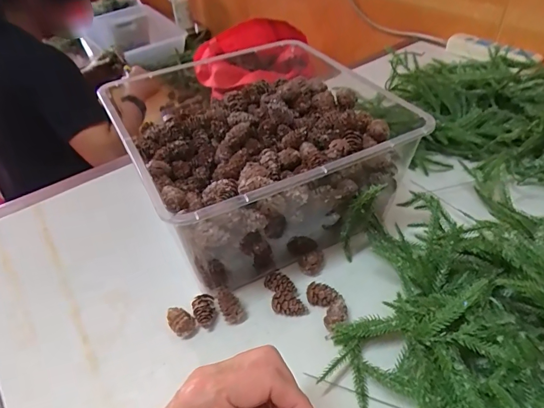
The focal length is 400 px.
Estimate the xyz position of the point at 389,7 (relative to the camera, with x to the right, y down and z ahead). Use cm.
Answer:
(31.0, -51.9, 105.5)

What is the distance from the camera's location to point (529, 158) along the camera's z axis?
0.549 metres

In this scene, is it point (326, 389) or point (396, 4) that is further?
point (396, 4)

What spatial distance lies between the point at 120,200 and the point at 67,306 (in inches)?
6.47

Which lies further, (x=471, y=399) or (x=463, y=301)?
(x=463, y=301)

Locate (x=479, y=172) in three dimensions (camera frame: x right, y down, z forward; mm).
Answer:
(273, -42, 526)

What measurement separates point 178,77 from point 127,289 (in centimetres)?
88.2

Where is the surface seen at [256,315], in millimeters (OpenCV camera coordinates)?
(-16, 116, 416)

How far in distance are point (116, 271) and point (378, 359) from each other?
0.306 m

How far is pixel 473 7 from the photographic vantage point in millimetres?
837

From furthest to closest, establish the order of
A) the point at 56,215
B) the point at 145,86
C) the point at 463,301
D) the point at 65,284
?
1. the point at 145,86
2. the point at 56,215
3. the point at 65,284
4. the point at 463,301

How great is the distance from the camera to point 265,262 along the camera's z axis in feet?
1.433

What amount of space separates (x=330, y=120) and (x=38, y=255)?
390mm

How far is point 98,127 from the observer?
79.0cm

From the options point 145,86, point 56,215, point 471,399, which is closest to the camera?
point 471,399

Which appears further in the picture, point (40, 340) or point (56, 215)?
point (56, 215)

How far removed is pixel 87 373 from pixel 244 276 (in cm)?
17.5

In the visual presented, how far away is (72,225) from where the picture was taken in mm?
522

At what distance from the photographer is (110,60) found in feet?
3.319

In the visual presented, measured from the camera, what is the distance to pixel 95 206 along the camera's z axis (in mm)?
546

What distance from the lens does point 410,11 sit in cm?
105.3

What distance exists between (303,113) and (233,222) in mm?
213

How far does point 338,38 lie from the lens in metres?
1.126
